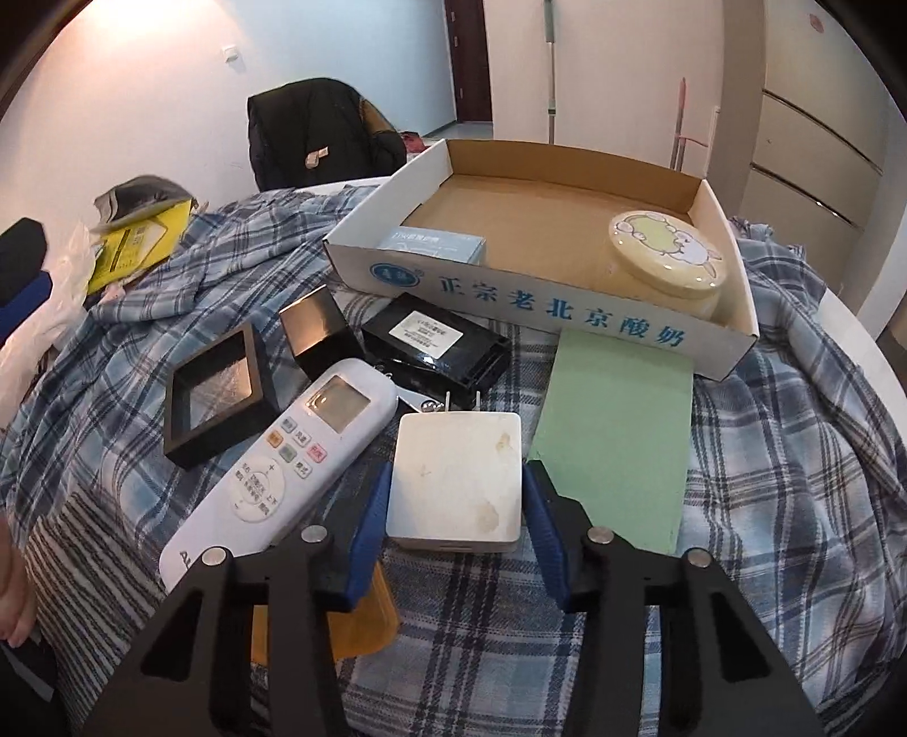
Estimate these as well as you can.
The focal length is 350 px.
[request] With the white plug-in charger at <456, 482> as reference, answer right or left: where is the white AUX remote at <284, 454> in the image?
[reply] Left.
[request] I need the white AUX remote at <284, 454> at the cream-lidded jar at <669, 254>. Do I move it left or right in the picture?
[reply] Right.
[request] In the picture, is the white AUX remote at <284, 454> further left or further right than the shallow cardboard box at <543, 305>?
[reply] Left.
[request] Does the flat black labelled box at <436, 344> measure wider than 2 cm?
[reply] Yes.
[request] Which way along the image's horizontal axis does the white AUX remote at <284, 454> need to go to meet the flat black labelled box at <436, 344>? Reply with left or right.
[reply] Right.
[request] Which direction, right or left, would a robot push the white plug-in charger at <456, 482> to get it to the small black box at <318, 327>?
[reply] Left.
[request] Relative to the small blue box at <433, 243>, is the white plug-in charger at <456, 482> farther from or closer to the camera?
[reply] Closer.
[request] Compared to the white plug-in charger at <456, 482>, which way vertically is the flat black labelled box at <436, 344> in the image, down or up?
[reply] Up.
